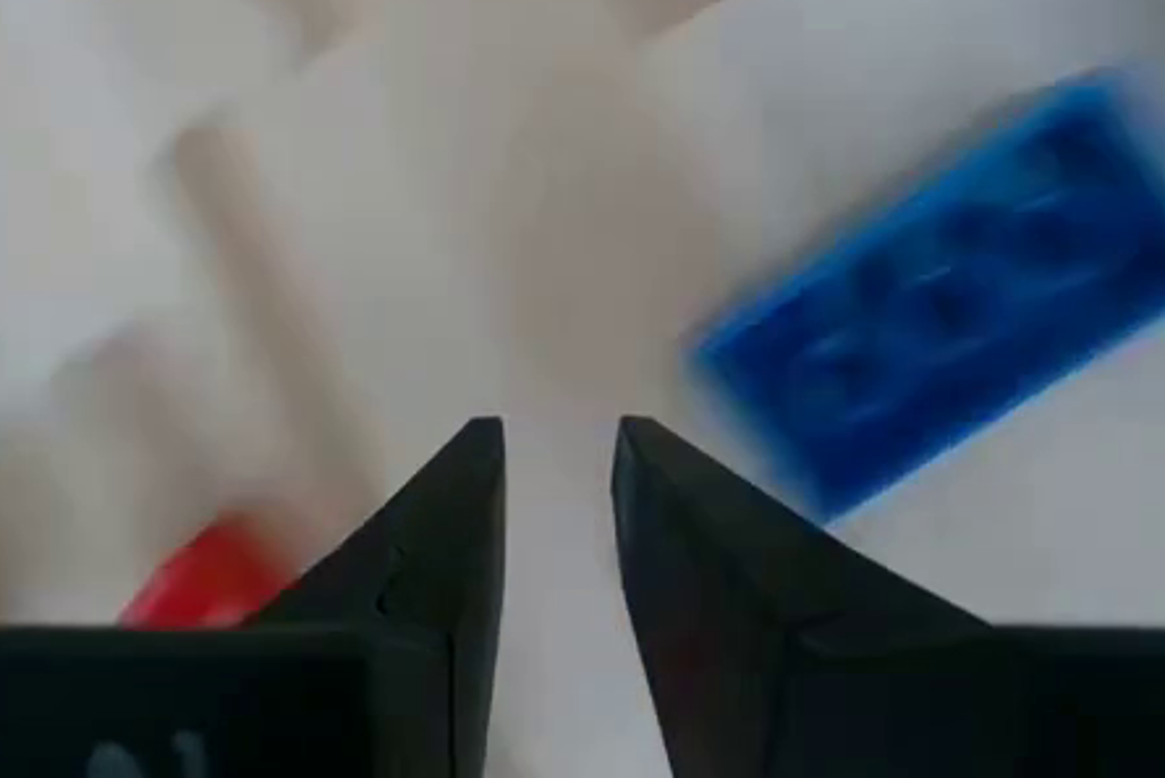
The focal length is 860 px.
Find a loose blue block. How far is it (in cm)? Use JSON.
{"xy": [967, 292], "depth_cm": 12.7}
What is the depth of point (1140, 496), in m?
0.129
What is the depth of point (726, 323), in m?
0.136
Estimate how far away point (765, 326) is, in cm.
13.4
